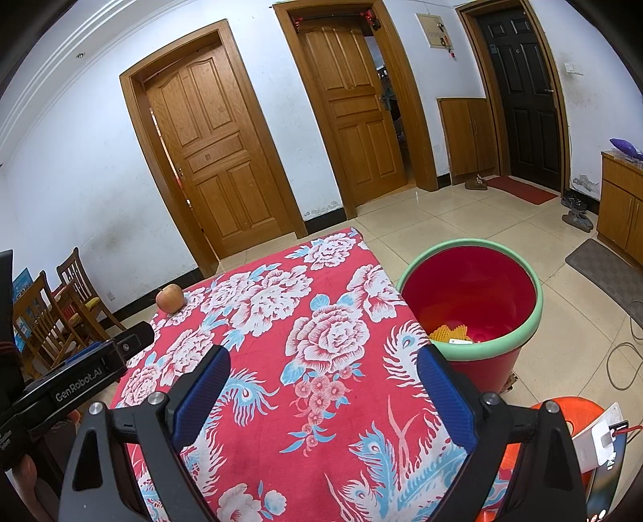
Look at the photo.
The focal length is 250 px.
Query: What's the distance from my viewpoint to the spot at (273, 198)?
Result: That's 2016 millimeters.
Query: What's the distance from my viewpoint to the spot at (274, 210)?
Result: That's 2077 millimeters.
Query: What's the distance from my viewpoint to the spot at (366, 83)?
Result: That's 1771 millimeters.
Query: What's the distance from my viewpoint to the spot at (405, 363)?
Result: That's 244 millimeters.
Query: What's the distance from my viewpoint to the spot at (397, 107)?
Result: That's 2075 millimeters.
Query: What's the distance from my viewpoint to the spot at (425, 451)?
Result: That's 160 millimeters.
